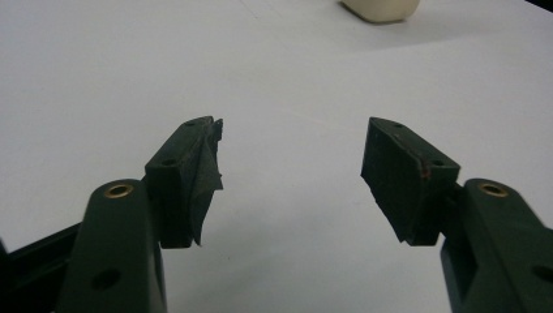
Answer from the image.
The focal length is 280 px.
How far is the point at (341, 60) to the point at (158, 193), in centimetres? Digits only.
23.7

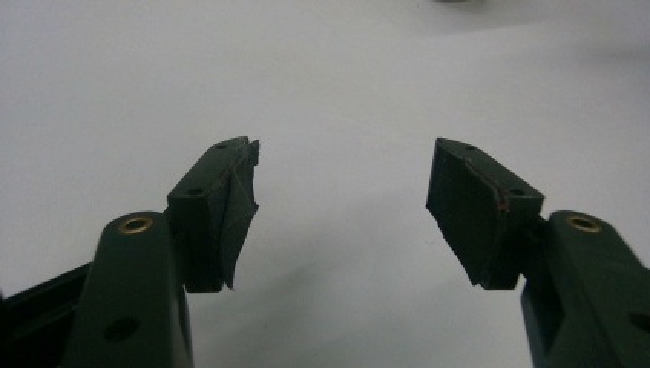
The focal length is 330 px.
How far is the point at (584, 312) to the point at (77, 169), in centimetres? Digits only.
17.2

